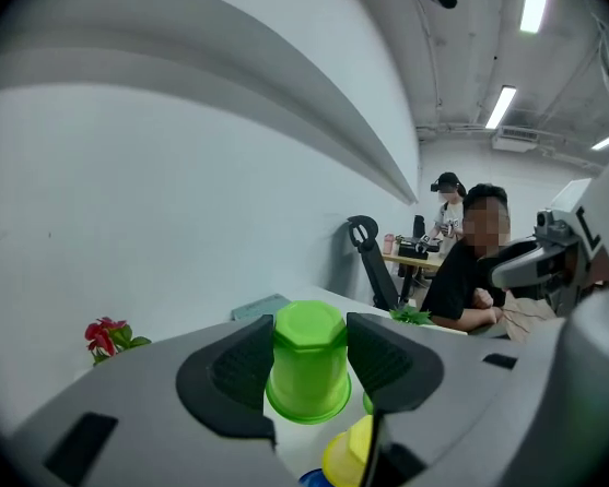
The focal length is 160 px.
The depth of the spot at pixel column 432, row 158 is 315.3 cm.
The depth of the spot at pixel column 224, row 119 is 32.7 cm.
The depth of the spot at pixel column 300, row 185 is 57.3 cm.
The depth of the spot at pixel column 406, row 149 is 156.7 cm.
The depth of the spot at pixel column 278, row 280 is 56.6 cm.
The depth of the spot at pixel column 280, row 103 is 43.2 cm.
